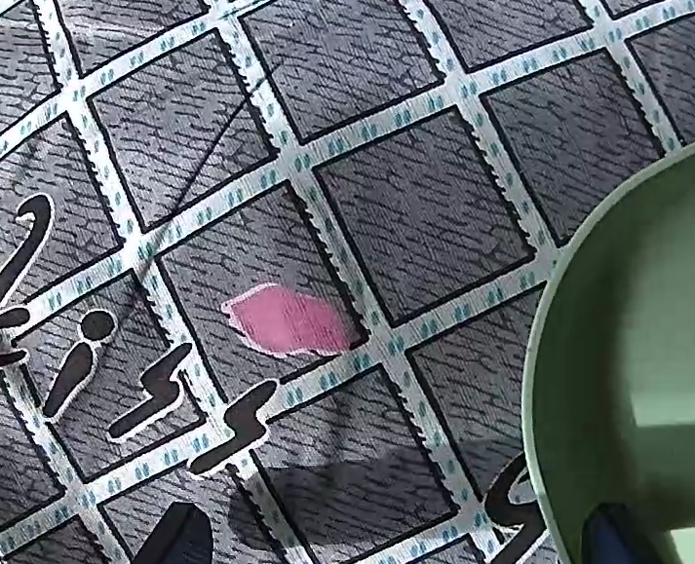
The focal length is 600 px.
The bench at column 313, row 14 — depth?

~142 mm

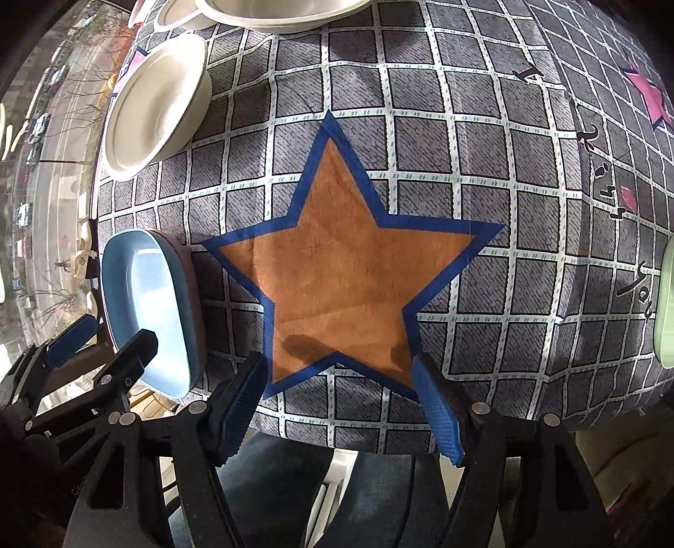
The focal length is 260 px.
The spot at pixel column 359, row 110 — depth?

~120 mm

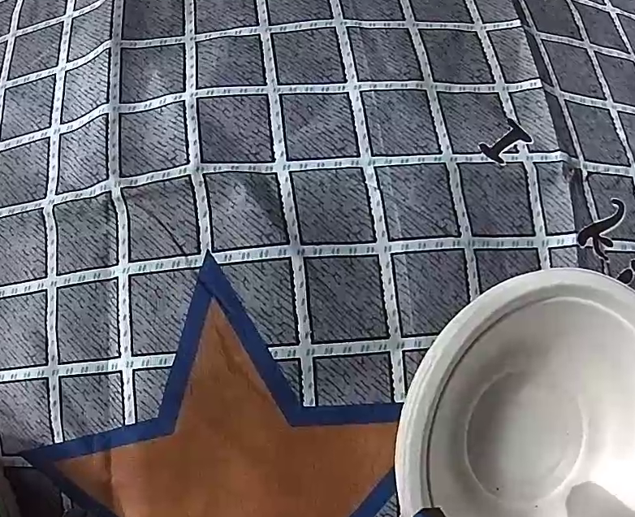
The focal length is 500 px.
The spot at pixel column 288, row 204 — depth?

~245 mm

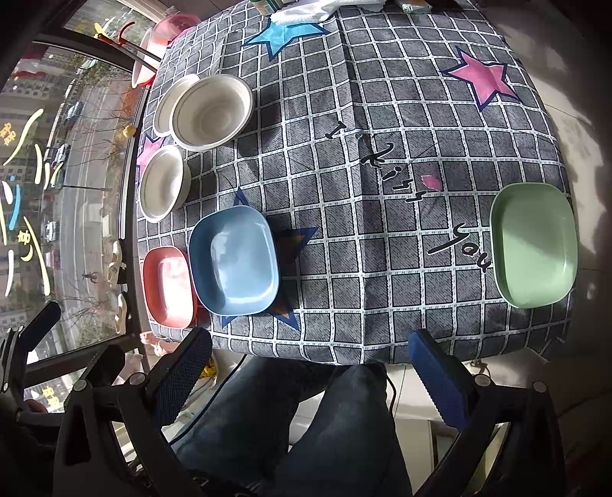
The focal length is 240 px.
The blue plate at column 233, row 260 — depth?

~329 mm

